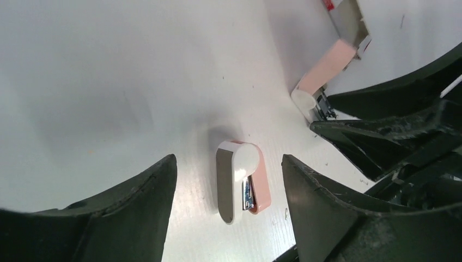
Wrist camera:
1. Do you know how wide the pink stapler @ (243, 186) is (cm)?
About 4.2 cm.
